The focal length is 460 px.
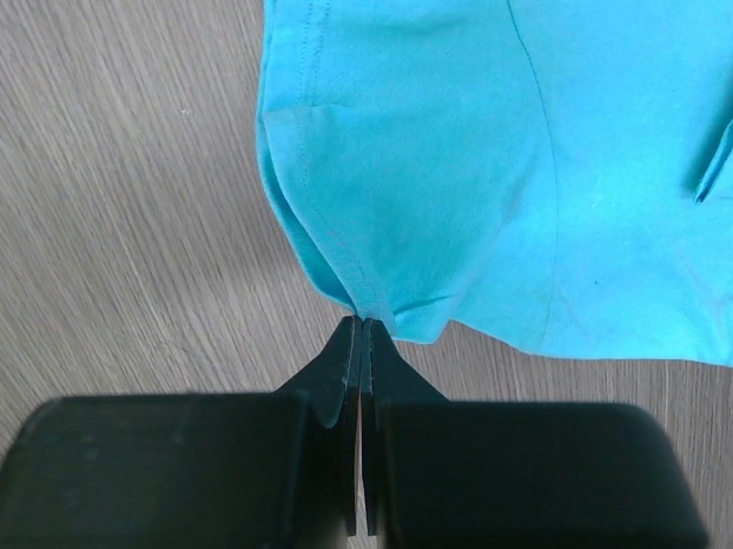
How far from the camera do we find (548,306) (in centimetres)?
24.0

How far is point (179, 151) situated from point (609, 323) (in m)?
0.23

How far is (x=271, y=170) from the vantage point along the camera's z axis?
7.43 inches

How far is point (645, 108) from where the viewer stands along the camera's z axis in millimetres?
206

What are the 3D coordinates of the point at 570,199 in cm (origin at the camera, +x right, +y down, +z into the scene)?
(9.8, -3.6, 21.9)

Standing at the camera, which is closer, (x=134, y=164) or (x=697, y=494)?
(x=134, y=164)

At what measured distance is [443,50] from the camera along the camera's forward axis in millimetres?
188

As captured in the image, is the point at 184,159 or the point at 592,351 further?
the point at 592,351

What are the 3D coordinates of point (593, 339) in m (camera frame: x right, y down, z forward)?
(0.126, 0.036, 0.254)

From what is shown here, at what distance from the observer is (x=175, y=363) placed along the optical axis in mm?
233

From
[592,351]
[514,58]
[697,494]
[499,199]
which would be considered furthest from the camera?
[697,494]

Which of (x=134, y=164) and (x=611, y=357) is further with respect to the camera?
(x=611, y=357)

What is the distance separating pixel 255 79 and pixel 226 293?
0.320ft

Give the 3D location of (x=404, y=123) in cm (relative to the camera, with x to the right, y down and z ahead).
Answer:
(1.7, -6.5, 19.9)

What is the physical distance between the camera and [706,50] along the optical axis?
0.20m

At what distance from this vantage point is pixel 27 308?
0.700 feet

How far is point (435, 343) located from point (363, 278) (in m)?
0.08

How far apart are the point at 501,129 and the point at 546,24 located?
0.04 meters

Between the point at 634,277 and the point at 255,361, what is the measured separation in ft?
0.67

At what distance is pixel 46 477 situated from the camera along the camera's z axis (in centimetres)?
3.2

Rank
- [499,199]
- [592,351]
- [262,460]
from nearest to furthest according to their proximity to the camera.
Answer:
[262,460]
[499,199]
[592,351]

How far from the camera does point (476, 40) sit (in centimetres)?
18.8

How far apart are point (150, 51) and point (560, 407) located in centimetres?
20.1
